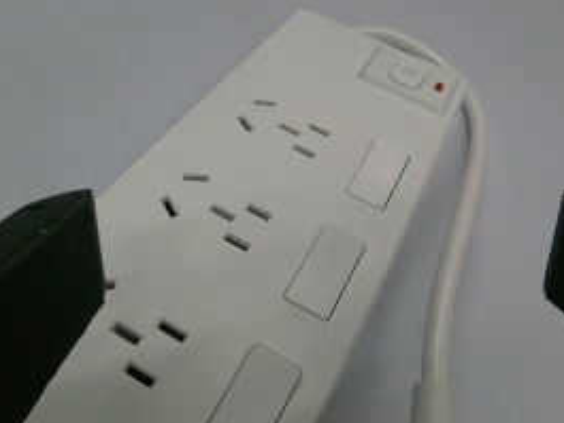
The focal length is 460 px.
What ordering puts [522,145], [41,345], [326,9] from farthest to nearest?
[326,9]
[522,145]
[41,345]

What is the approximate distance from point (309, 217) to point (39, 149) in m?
0.107

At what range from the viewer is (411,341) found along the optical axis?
0.150 meters

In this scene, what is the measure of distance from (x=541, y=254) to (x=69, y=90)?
202 mm

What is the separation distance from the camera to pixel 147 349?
114mm

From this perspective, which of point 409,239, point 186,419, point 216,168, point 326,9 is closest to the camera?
point 186,419

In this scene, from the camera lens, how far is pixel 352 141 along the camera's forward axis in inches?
6.49

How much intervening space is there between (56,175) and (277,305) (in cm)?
9.9

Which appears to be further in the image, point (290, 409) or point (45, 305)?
point (290, 409)

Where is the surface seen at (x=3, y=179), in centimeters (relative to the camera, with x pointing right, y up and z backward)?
(-9.8, 1.1, -16.5)

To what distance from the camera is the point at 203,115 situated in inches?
6.43

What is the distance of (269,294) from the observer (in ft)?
0.415

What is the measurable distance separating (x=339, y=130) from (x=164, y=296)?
86 millimetres

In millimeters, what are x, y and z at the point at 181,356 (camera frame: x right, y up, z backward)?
(-24, -35, -114)

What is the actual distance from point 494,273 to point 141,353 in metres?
0.126

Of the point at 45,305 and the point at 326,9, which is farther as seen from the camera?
the point at 326,9

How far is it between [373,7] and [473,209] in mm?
157

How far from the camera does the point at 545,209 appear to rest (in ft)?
0.626

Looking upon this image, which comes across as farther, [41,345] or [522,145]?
[522,145]

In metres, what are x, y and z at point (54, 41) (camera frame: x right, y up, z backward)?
(-0.104, 0.078, -0.210)

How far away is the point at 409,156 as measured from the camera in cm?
16.4

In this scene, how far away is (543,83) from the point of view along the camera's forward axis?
24.4 centimetres

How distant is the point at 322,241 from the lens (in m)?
0.138
